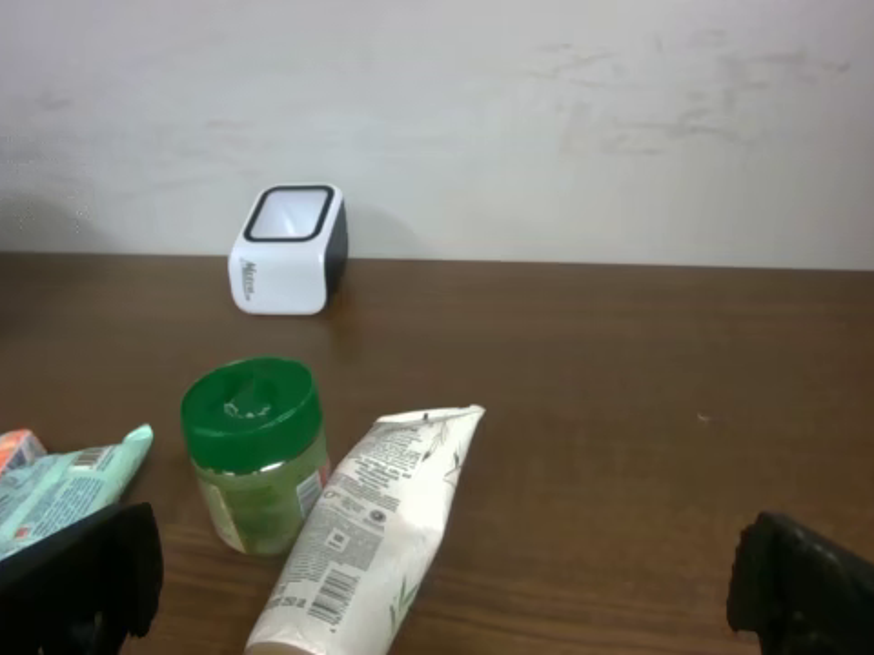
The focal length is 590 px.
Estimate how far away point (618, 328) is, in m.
0.497
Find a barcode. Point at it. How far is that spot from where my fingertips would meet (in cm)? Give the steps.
Where the fingertips would meet: pixel (436, 542), depth: about 9.5 cm
Barcode: pixel (330, 603), depth: about 23.0 cm
Forward = object depth - fingertip depth = 23.0 - 9.5 = 13.5 cm
Right of the fingertips: about -4.2 cm
Down from the fingertips: about 7.4 cm
Total distance = sqrt(forward^2 + right^2 + down^2) = sqrt(13.5^2 + (-4.2)^2 + 7.4^2) = 16.0 cm
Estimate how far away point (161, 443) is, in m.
0.395
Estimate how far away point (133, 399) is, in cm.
44.1
